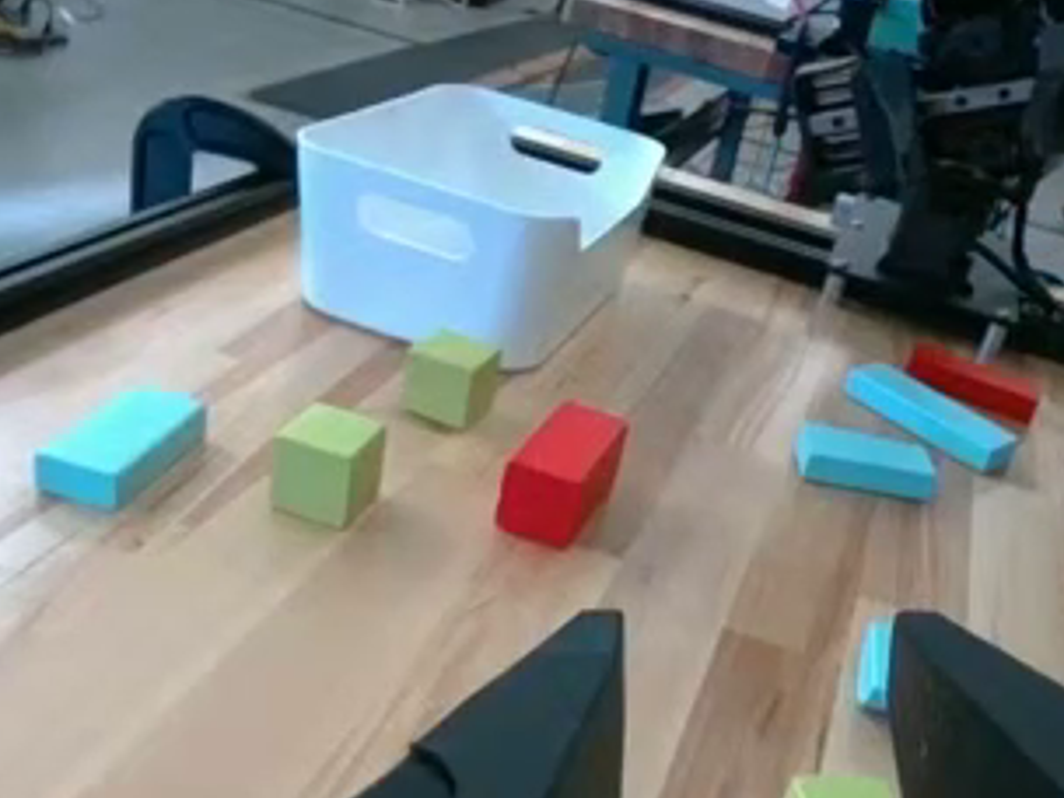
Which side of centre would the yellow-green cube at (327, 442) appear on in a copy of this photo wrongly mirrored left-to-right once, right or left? right
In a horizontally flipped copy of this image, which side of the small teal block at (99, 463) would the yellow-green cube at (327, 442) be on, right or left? left
